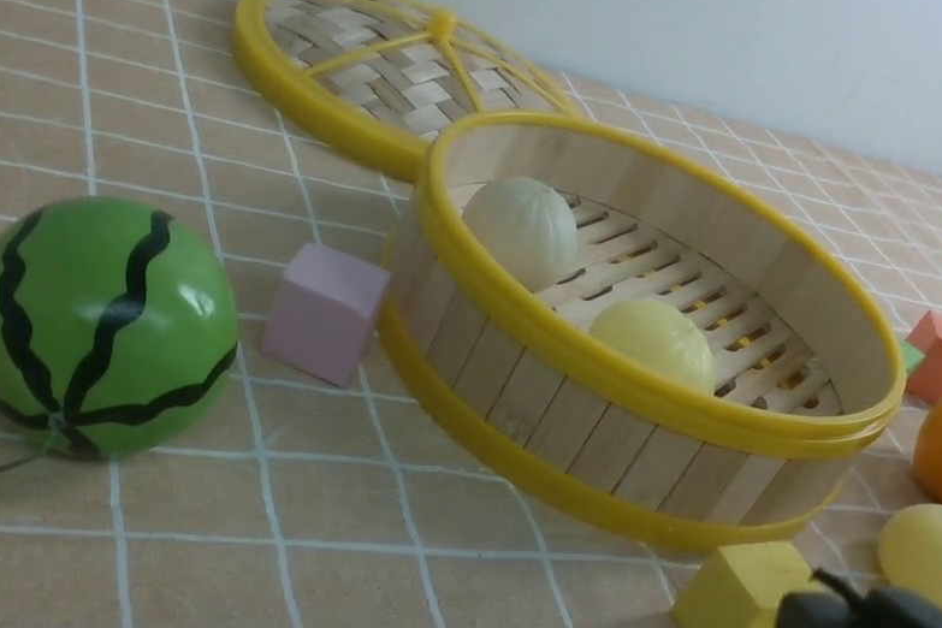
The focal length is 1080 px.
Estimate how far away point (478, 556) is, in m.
0.365
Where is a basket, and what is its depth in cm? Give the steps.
Pixel: (688, 469)
Edges: (405, 213), (851, 461)
Size in the image = sqrt((851 - 405)^2 + (461 - 213)^2) = 510 px
Physical size ≈ 19.4 cm
Depth = focal length * physical size / size in the image = 1080 * 19.4 / 510 = 41.1 cm
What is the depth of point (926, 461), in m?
0.510
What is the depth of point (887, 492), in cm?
50.4
